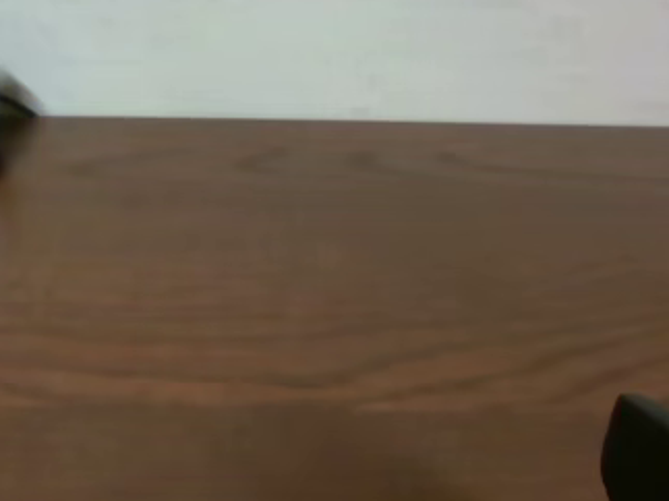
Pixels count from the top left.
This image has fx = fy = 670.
Question: Depth-wise, which is further back, the point at [504, 257] or the point at [396, 65]? Reply in plain English.
Answer: Looks like the point at [396, 65].

Question: I need the actual distance from the point at [570, 189] to the point at [141, 34], not the on-screen one. (Unit: cm) Round it. Reply in plain English.
Answer: They're about 36 cm apart.

Question: How far back from the lens is the point at [585, 371] in cm? Round it. Reply in plain English.
Answer: Depth: 35 cm.

